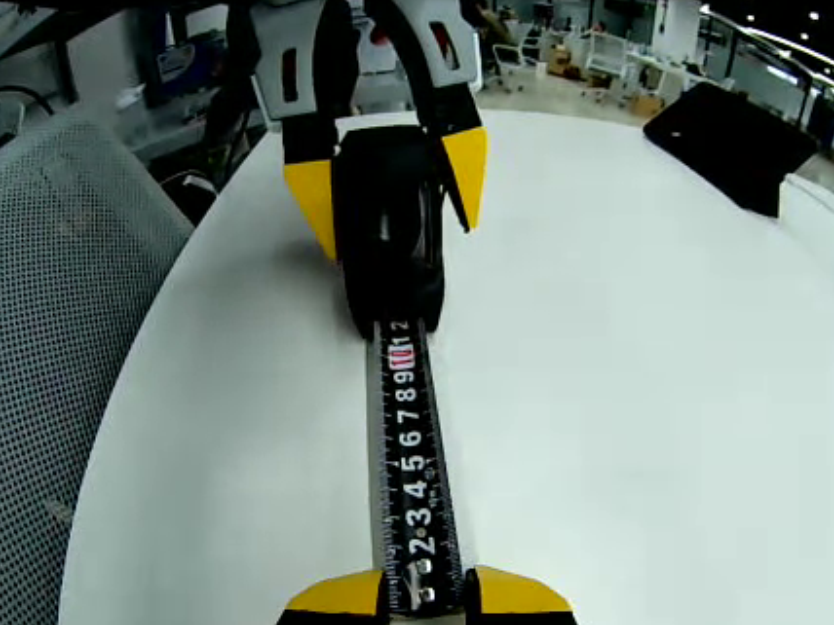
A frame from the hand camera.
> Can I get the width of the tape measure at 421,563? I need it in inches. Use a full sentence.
Width-wise, the tape measure at 421,563 comes in at 0.9 in.
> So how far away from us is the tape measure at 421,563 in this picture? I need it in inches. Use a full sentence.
The tape measure at 421,563 has a depth from the camera of 4.5 in.
